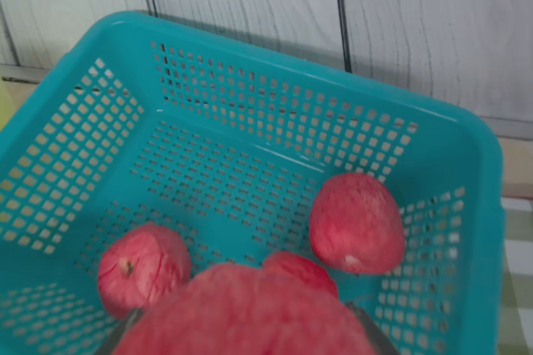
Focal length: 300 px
Input: Sighting down the gripper, is the teal basket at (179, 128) within 4.7 cm of that line?
Output: nope
Input: The red apple at (146, 262) is to the right of the end effector, true?
Output: nope
Input: What forward distance along the approach axis separates the fingertips from the red apple at (146, 262)?
Output: roughly 10.2 cm
